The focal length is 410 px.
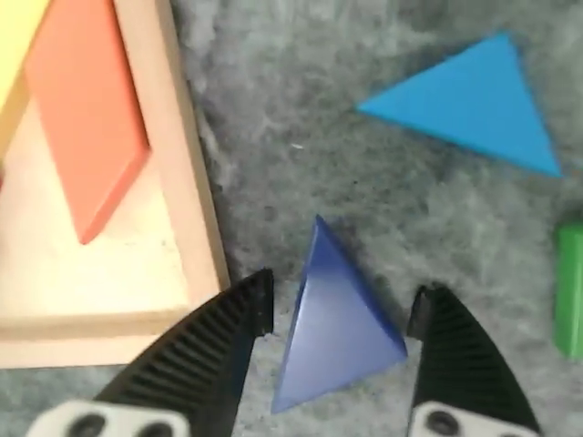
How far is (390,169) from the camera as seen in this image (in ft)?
0.35

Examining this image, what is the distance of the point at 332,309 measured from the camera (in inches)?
4.38

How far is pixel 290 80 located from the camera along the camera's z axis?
3.97 inches

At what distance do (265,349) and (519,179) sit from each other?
8.7 cm

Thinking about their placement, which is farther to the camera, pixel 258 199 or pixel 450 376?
pixel 258 199

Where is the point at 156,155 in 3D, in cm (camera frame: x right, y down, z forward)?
(-3.6, -1.6, 10.2)

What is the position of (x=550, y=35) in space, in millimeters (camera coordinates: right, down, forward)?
(55, -41, 91)

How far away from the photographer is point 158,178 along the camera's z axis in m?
0.11

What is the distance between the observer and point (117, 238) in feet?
0.39

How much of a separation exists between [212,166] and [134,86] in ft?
0.09

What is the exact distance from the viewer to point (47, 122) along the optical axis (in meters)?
0.10

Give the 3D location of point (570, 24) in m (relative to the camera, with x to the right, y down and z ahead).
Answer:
(0.059, -0.043, 0.090)

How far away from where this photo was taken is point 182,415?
73 millimetres

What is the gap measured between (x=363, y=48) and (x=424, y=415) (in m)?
0.08

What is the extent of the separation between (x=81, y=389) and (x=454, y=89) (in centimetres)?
15.2

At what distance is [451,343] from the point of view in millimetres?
93

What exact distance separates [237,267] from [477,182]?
0.228 ft

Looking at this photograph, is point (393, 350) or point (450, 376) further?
point (393, 350)

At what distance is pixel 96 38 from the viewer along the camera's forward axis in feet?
0.31

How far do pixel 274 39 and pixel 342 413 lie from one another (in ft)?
0.38

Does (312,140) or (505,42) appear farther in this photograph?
(312,140)
